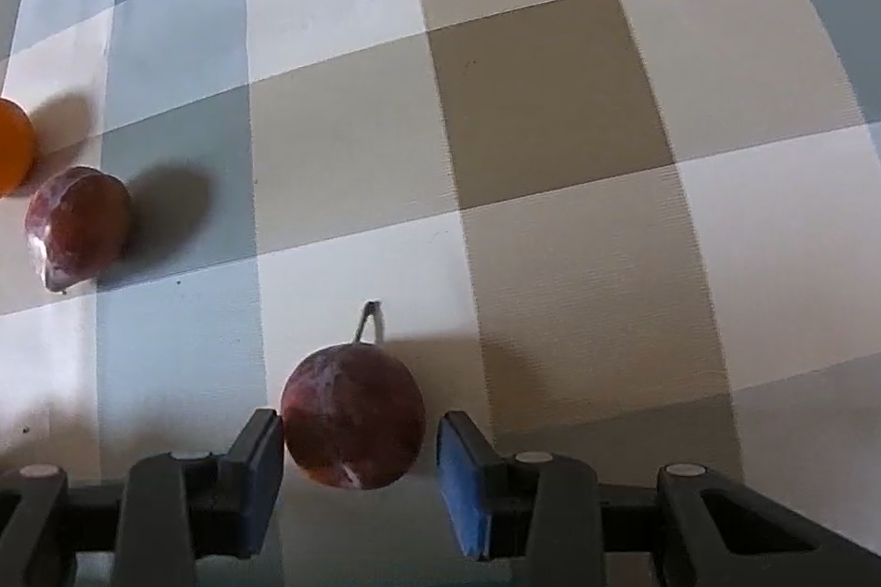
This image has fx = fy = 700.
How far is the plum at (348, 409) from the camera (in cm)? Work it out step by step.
True size ≈ 3.5 cm
Edge pixels: (320, 350), (385, 486)
Apparent size = √((385 - 320)² + (486 - 350)²) = 151 px
Depth = focal length × true size / apparent size = 700 × 3.5 / 151 = 16.2 cm
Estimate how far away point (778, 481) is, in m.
0.147
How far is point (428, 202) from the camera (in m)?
0.200
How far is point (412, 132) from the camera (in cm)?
20.8
